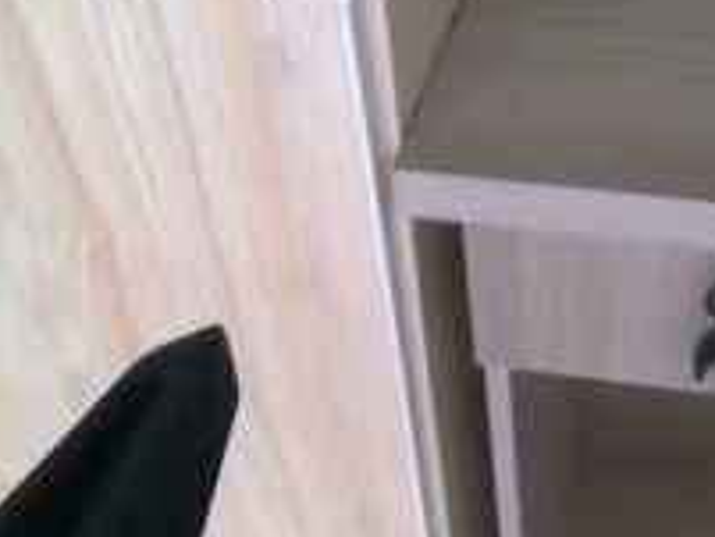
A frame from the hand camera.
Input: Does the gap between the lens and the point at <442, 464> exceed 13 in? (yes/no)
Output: yes
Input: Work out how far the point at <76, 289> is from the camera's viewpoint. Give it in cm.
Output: 67.7 cm
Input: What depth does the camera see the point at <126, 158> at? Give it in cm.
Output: 60.4 cm
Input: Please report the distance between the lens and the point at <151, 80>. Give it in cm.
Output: 56.9 cm
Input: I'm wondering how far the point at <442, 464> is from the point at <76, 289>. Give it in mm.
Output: 233 mm
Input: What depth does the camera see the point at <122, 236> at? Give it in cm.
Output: 64.0 cm
